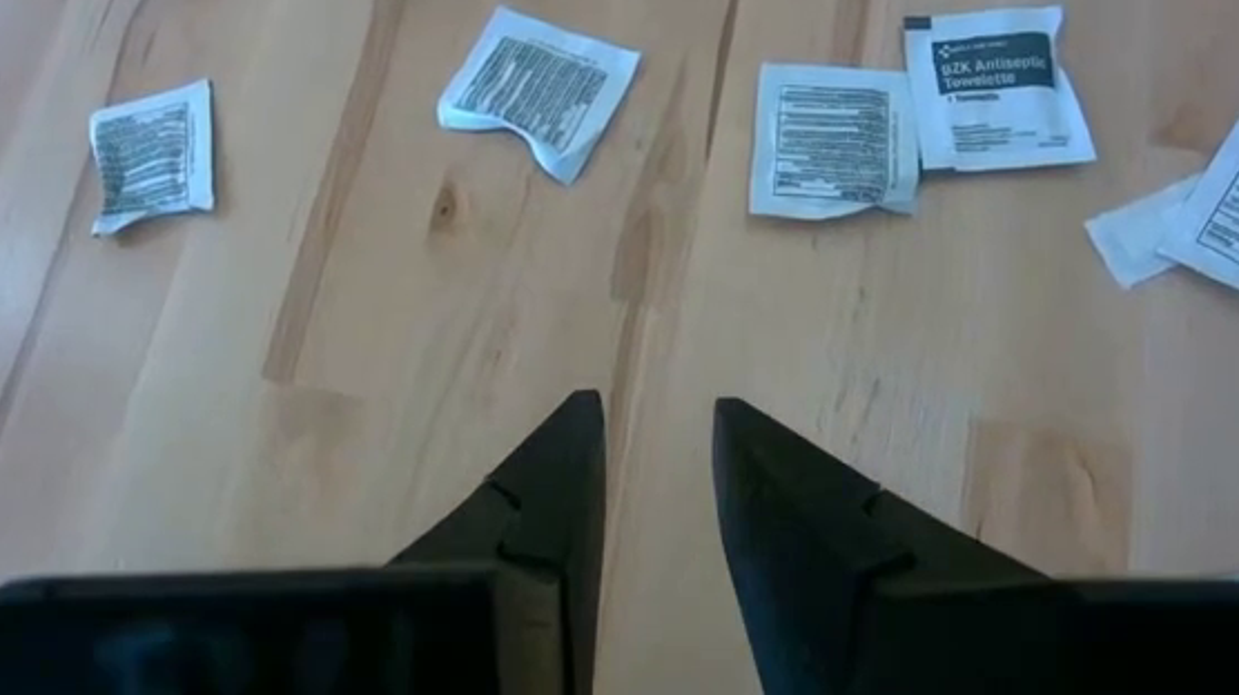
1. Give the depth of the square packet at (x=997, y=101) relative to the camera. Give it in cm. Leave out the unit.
22.5
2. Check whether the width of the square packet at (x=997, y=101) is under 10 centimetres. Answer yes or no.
yes
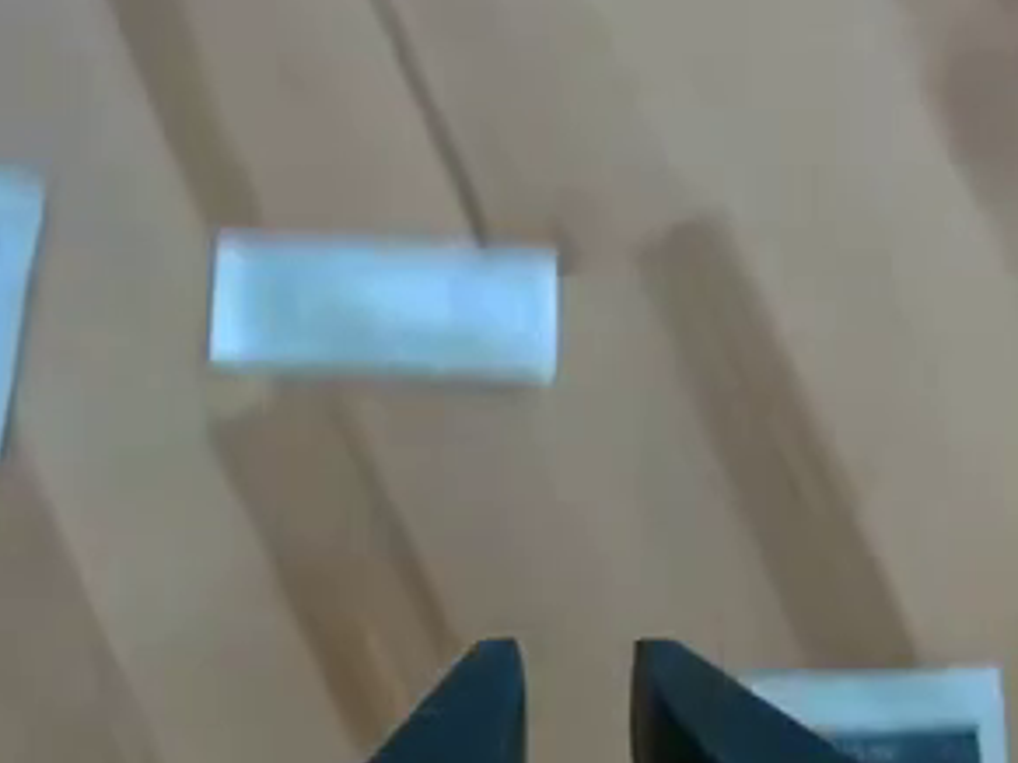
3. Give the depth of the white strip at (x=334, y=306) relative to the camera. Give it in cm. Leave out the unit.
20.2
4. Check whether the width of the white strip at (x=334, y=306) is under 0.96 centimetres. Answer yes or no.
no
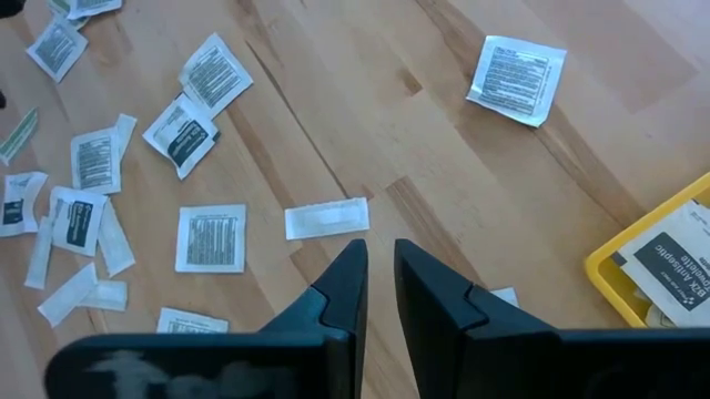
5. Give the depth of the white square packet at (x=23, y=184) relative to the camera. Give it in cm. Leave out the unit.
32.4
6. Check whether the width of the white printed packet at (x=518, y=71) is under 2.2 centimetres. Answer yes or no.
no
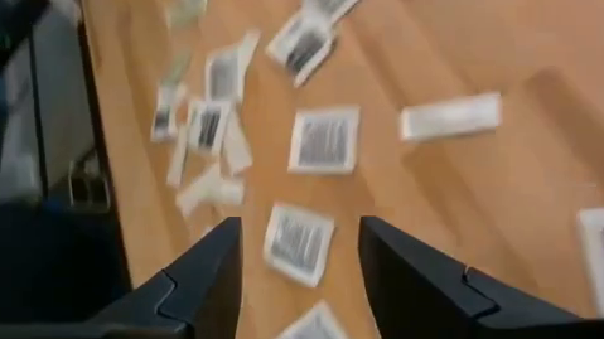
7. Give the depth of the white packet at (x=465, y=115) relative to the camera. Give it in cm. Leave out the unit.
25.8
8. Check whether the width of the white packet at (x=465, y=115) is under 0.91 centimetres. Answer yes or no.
no
